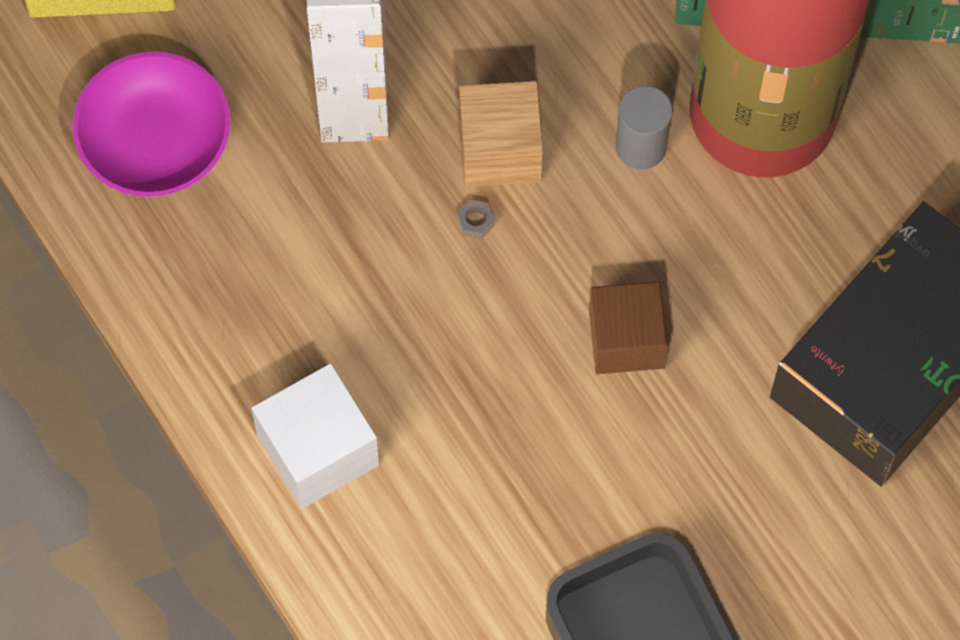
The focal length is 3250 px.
Q: Find the depth of the box located at (883,351).
(1) 1.81 meters (2) 15.19 meters (3) 7.47 meters (4) 3.67 meters
A: (1) 1.81 meters
Q: In the actual world, the nut located at (479,209) is how far from the cylinder located at (643,127)?
(1) 0.06 meters (2) 0.11 meters (3) 0.04 meters (4) 0.19 meters
A: (2) 0.11 meters
Q: Distance of the nut from the lens?
(1) 1.89 meters (2) 3.54 meters
A: (1) 1.89 meters
Q: How far should the jaws open to grab the cylinder?
(1) 0.03 meters (2) 0.05 meters
A: (1) 0.03 meters
